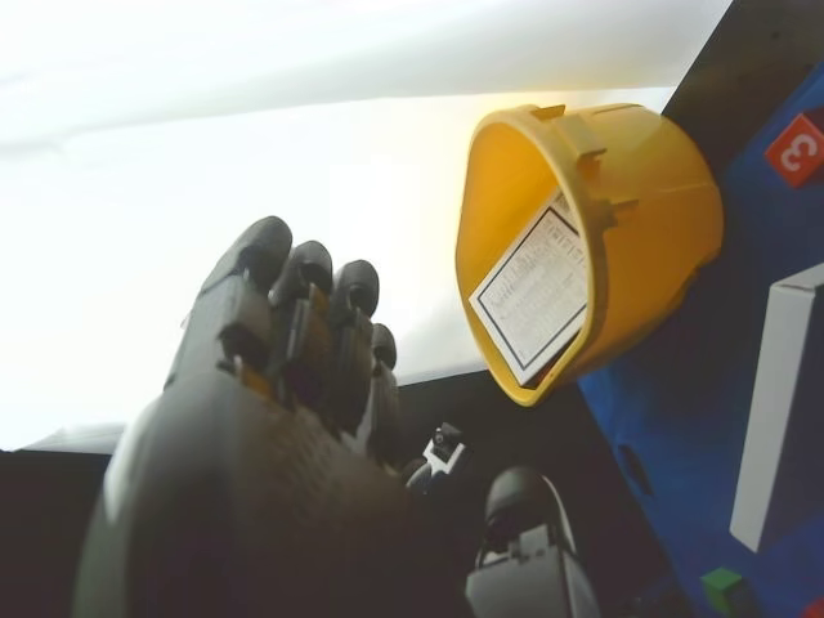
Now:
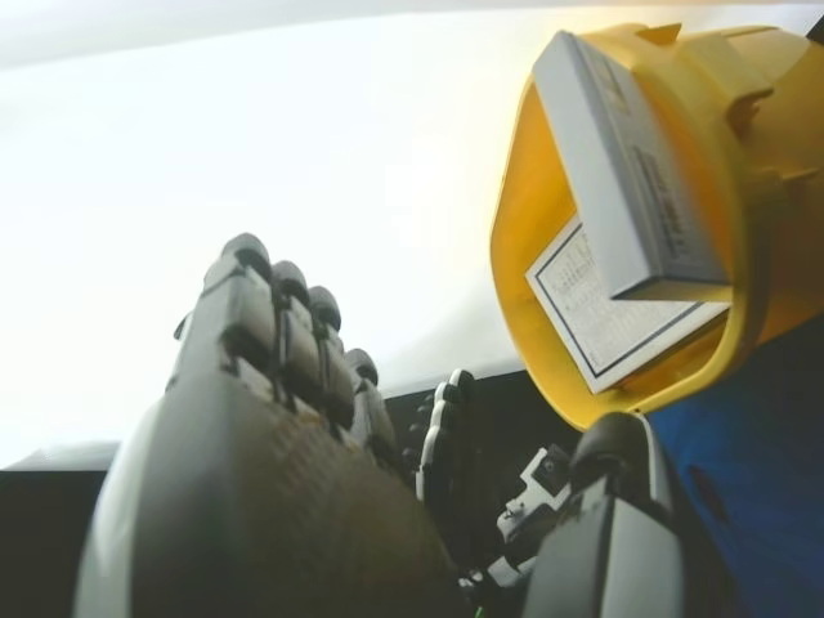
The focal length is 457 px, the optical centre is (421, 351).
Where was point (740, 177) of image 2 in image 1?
[583, 201]
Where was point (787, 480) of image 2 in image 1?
[685, 449]
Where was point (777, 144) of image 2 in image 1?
[611, 184]
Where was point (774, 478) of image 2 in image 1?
[678, 449]
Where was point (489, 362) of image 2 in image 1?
[458, 362]
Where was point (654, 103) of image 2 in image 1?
[535, 156]
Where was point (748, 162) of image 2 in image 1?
[590, 193]
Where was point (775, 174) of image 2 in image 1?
[607, 201]
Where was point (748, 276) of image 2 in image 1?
[593, 264]
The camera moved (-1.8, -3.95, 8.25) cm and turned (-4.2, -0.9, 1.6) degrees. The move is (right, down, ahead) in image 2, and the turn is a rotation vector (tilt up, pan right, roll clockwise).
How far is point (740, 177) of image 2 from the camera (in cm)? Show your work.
Match in image 1: (583, 201)
Lens distortion: too large to triangulate
Depth ≈ 13.7 cm
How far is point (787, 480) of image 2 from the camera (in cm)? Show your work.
Match in image 1: (685, 449)
Lens distortion: too large to triangulate
Depth ≈ 30.1 cm
